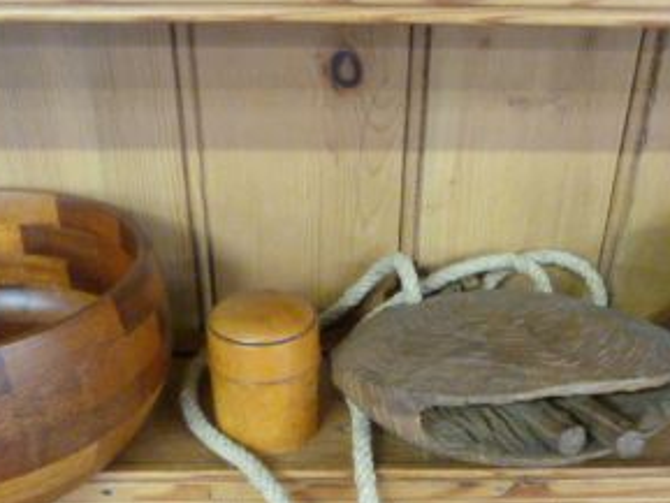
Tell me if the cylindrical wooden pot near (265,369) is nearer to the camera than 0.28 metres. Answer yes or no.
no
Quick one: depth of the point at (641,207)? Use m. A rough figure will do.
0.78 metres
